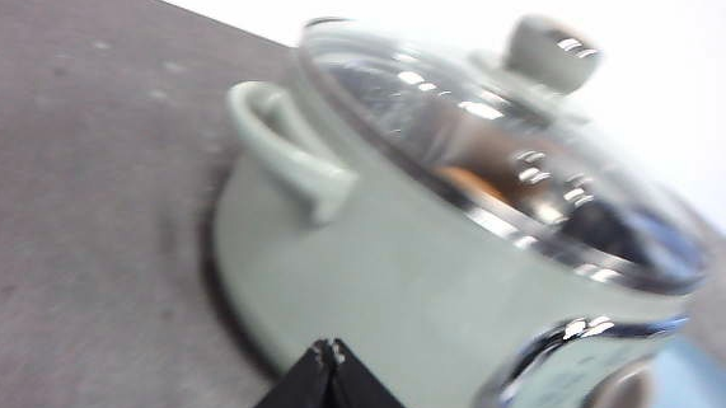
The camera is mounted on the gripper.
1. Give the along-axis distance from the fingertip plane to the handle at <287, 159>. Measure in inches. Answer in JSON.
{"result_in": 4.0}
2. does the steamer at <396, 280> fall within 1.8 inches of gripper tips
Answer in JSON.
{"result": false}
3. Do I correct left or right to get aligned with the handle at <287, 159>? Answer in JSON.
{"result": "left"}
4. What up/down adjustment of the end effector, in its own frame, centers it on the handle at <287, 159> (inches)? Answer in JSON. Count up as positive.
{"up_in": 1.0}
